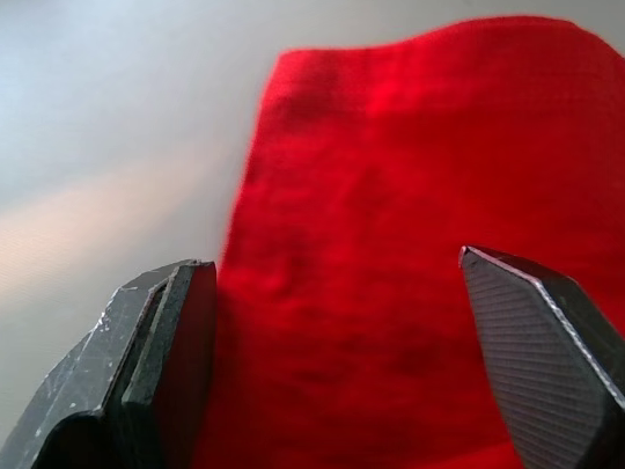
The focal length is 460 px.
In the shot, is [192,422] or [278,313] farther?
[278,313]

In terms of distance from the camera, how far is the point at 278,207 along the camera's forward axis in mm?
112

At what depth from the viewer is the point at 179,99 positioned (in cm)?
13.1

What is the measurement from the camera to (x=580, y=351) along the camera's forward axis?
64 millimetres

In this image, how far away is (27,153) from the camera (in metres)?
0.118

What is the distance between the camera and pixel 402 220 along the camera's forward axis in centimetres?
11.2

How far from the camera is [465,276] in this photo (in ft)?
0.329

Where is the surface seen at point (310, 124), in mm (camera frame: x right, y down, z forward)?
(-1, -30, 126)

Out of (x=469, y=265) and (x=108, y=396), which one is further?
(x=469, y=265)

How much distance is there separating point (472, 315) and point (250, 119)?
0.252 ft

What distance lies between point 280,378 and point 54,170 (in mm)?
80

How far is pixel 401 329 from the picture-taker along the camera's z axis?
9.7 cm

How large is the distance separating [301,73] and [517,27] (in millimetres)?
67

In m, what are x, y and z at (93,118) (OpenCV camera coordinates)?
(-0.062, -0.033, 0.126)

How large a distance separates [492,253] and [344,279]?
0.031 m

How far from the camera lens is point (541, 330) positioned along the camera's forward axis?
7.2 centimetres

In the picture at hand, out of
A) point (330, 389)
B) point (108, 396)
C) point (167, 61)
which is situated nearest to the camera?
point (108, 396)

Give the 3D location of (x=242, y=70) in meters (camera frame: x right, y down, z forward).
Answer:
(-0.021, -0.050, 0.138)

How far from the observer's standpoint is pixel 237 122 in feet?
0.413

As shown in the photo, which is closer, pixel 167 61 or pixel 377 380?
pixel 377 380

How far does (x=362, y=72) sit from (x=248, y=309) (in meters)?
0.081

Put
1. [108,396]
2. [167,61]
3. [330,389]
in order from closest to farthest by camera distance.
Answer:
[108,396]
[330,389]
[167,61]

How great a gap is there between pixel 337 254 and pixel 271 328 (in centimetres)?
2.3
